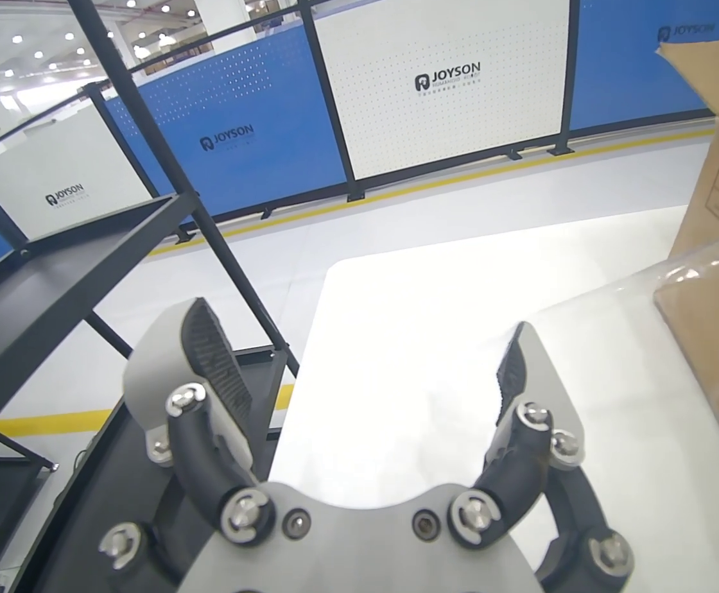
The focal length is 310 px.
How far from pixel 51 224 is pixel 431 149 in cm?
293.4

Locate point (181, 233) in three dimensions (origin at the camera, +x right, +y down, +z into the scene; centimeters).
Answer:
(-140.0, -50.0, 239.6)

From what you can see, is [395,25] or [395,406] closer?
[395,406]

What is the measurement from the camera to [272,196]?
2.310m

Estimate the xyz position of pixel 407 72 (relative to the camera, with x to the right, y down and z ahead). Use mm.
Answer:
(284, -1350, 1845)

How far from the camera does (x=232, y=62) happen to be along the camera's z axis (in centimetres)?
179.6

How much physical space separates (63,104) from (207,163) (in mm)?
957

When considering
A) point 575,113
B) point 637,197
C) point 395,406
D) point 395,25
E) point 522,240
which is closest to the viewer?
point 395,406

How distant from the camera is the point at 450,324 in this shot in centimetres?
31.6

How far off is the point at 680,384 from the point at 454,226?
1.533 meters

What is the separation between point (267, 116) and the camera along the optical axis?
197.7 centimetres

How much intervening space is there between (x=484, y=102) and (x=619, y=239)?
6.686 feet

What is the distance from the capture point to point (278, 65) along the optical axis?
180.9 centimetres

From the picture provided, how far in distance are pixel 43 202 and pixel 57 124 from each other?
63.7 cm

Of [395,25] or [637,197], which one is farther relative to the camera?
[395,25]

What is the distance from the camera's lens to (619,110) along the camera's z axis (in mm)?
1934

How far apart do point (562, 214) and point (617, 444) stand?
1.629 m

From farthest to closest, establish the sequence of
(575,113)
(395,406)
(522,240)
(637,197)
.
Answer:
(575,113) → (637,197) → (522,240) → (395,406)

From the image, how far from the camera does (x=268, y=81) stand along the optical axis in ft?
6.100

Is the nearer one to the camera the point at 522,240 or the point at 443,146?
the point at 522,240

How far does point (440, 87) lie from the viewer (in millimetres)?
1898

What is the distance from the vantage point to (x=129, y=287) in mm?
2039

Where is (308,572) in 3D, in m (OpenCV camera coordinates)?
(-0.009, 0.046, 0.048)
